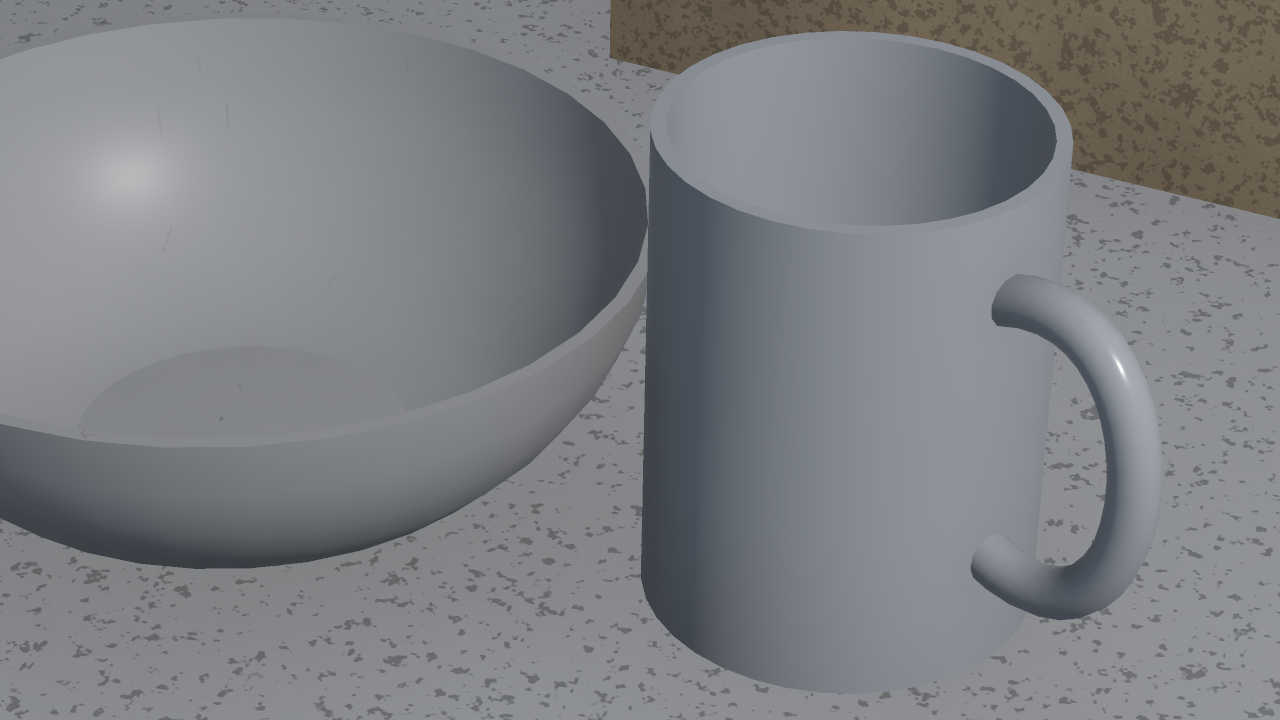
Tell me the distance from the viewpoint to the surface at (88, 94). Tell me briefly.
0.791 m.

Which lies at the greater depth: the mug at (868, 364) or the bowl at (295, 281)? Tell me briefly.
The bowl is further away.

hey which is further back, the surface at (182, 178) or the surface at (317, 538)
Tell me briefly.
The surface at (182, 178), I'd say.

Give the depth of the surface at (1221, 270) relative to the camera. Tell me briefly.
It's roughly 0.824 m from the lens.

Please compare the surface at (1086, 148) and the surface at (874, 585) and say which is nearer to the camera. Tell me briefly.
The surface at (874, 585) is nearer.

Give the 3D distance separating the surface at (88, 94) and the surface at (849, 656). Tell me briefly.
The distance is about 0.223 m.

The surface at (849, 656) is how far from the camera? Tell me briefly.
0.684 m, roughly.

